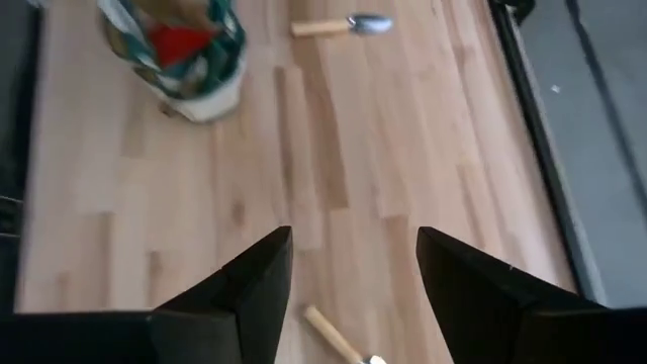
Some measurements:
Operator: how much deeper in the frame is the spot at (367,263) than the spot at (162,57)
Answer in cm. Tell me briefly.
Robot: My estimate is 9.6cm.
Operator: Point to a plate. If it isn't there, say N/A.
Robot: N/A
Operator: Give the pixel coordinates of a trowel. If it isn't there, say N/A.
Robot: (339,25)
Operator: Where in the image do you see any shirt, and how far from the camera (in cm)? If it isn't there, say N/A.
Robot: N/A
